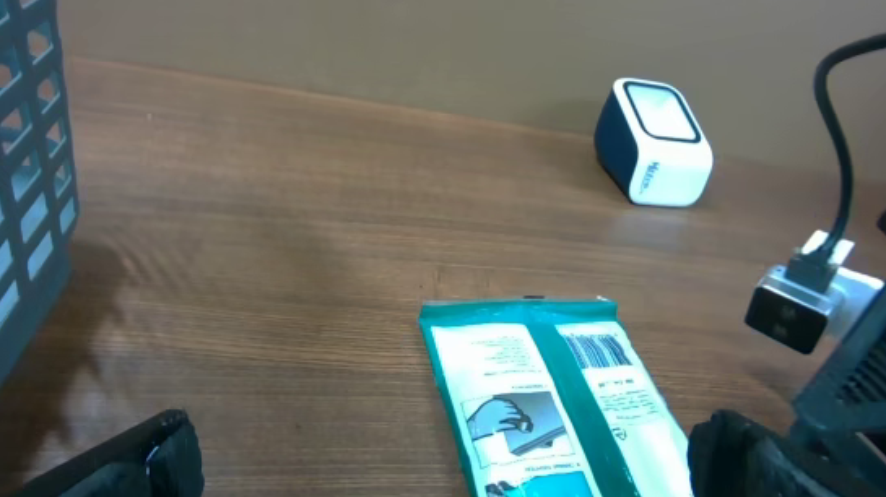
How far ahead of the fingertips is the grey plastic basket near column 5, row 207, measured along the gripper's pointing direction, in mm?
144
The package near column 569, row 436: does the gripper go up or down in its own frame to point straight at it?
down
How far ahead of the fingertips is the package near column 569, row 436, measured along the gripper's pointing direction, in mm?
140
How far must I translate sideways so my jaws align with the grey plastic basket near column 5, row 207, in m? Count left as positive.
+0.197
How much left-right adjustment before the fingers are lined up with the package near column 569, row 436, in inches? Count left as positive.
-2.5
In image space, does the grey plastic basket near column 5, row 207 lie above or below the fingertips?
above
